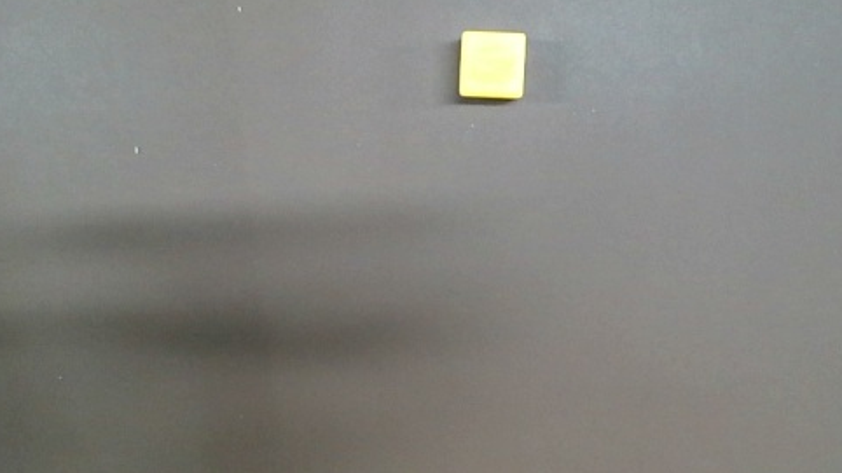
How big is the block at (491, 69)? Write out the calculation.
Real span ~ 5.5 cm
Endpoints: (491, 30), (491, 102)
Span in the image = 102 - 30 = 72 px
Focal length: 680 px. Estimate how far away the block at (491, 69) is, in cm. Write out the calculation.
Depth = focal length * real span / span in the image = 680 * 5.5 / 72 = 51.9 cm
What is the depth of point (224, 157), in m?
0.599
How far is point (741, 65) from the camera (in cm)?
57.0
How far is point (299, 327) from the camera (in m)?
0.634
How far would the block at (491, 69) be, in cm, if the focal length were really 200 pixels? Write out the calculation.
Depth = focal length * real span / span in the image = 200 * 5.5 / 72 = 15.3 cm
